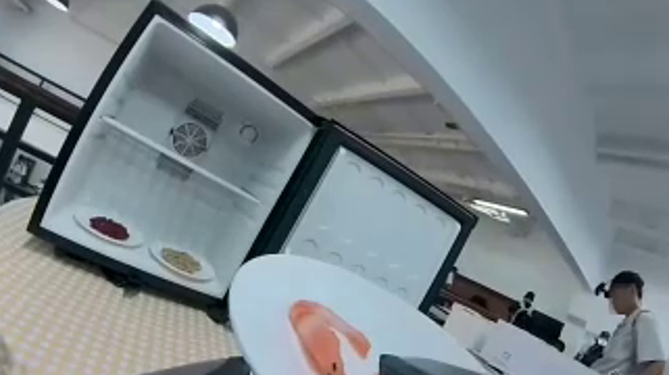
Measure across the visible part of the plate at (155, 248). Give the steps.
Actual size ~ 14.9 cm
Opposite edges: (150, 245), (212, 276)
Size in pixels = sqrt((212 - 150)**2 + (276 - 245)**2) = 69 px
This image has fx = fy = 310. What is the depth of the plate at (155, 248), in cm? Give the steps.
Depth = focal length * actual size / size in pixels = 310 * 14.9 / 69 = 66.9 cm
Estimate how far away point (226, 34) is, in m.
2.644
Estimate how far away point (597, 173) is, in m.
3.147
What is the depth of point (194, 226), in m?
0.777
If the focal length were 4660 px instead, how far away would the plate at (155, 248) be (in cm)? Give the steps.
Depth = focal length * actual size / size in pixels = 4660 * 14.9 / 69 = 1006.3 cm
